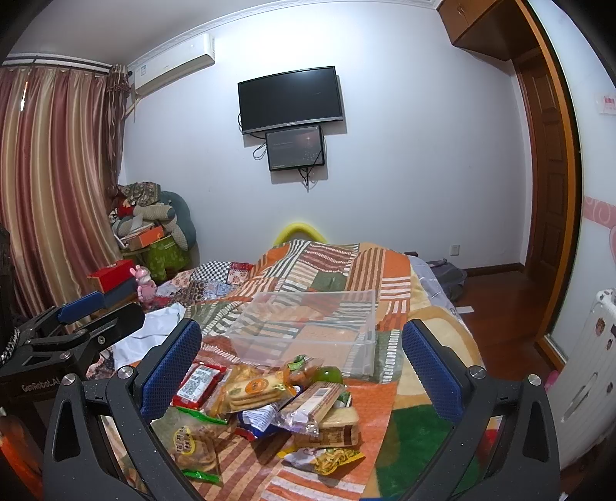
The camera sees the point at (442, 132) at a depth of 1361 mm.
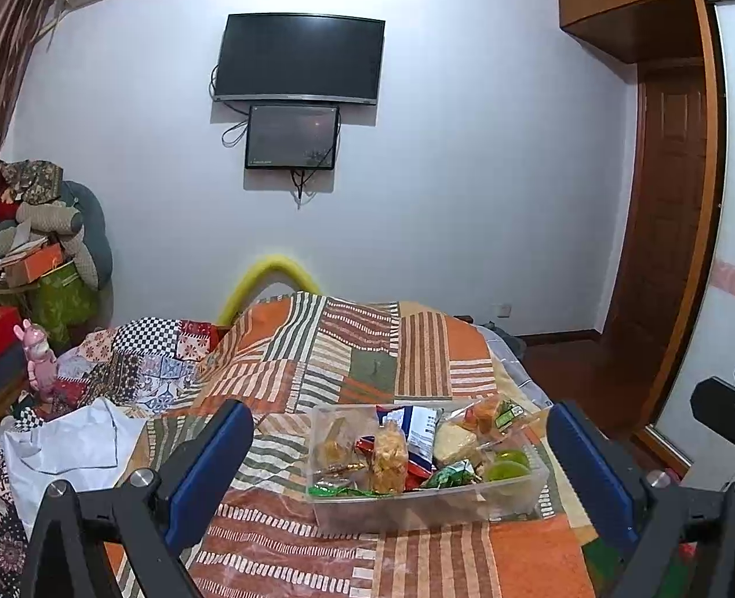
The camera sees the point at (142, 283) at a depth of 1513 mm.
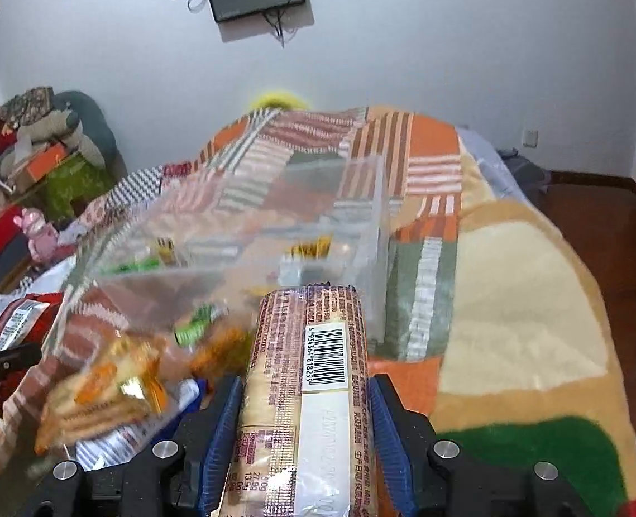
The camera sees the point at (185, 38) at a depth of 1277 mm.
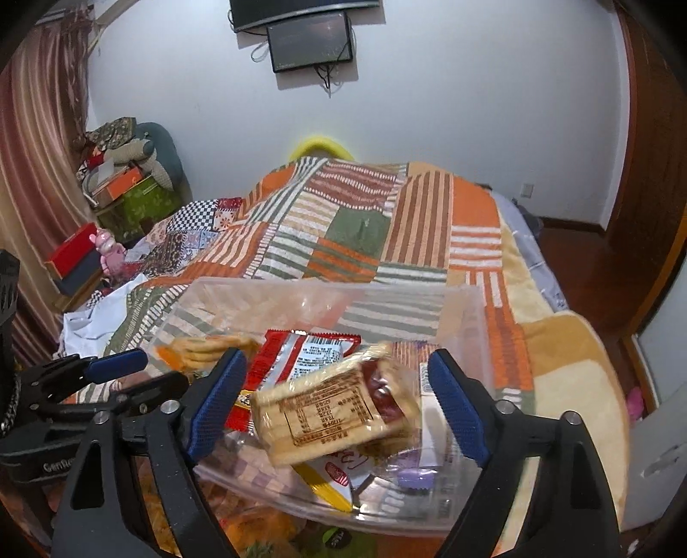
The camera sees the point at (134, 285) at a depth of 614 mm.
